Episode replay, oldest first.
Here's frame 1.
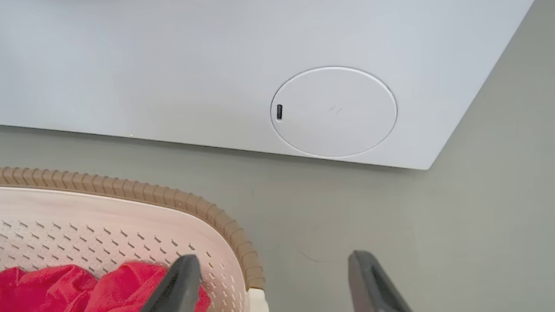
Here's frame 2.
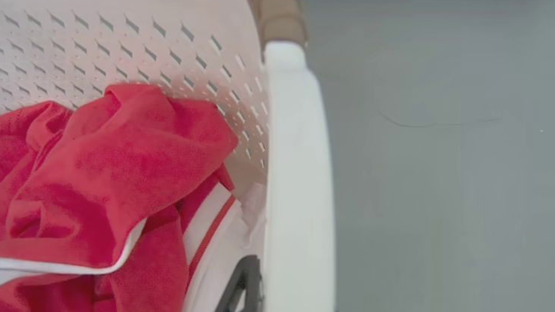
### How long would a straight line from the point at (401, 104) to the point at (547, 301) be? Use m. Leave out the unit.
0.140

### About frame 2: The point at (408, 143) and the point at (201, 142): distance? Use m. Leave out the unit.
0.144

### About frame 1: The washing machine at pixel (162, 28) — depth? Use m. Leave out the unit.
0.259

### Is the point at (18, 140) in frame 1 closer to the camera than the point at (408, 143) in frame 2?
No

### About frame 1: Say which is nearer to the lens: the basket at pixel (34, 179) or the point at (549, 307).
basket at pixel (34, 179)

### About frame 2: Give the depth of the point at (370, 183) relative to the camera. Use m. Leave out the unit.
0.231

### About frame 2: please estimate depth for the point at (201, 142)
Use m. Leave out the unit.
0.145

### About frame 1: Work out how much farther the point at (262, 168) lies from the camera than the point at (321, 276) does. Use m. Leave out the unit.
0.061

